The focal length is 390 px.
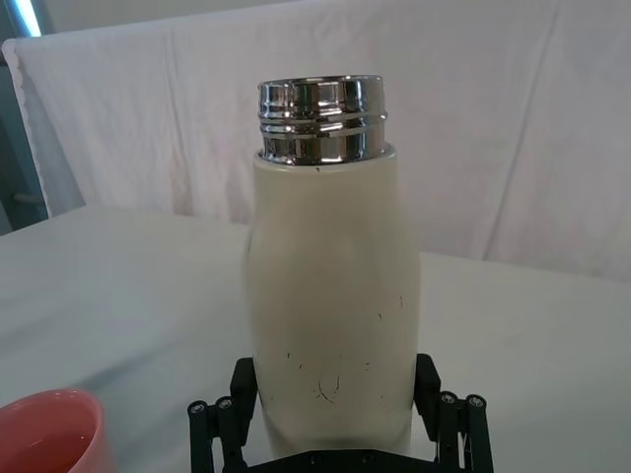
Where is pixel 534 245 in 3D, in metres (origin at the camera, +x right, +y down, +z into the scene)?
(0.271, 0.004, 0.485)

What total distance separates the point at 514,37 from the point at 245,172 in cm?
41.3

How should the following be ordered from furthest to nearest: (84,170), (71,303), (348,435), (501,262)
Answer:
1. (84,170)
2. (501,262)
3. (71,303)
4. (348,435)

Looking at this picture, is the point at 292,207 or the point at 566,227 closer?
the point at 292,207

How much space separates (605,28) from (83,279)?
0.646m

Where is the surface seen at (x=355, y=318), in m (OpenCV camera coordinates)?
(0.012, 0.025, 0.127)

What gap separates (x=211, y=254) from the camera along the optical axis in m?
0.541

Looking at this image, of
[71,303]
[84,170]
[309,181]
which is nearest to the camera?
[309,181]

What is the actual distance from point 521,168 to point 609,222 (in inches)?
4.54

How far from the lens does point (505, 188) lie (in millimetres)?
472

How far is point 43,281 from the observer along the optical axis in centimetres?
49.3

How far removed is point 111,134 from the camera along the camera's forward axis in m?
0.735

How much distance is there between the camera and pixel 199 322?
1.294 feet

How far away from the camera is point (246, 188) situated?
0.650 m

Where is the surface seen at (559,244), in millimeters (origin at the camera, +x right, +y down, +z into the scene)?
(295, 3, 473)

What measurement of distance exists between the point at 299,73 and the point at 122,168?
1.426 ft

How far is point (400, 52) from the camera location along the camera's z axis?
466mm

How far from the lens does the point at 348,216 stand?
0.384 ft

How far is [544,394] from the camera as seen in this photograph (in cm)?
28.8

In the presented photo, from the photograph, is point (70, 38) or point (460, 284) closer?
point (460, 284)

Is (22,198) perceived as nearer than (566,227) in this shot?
No

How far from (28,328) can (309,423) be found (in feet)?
1.286

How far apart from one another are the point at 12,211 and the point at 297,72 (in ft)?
3.281
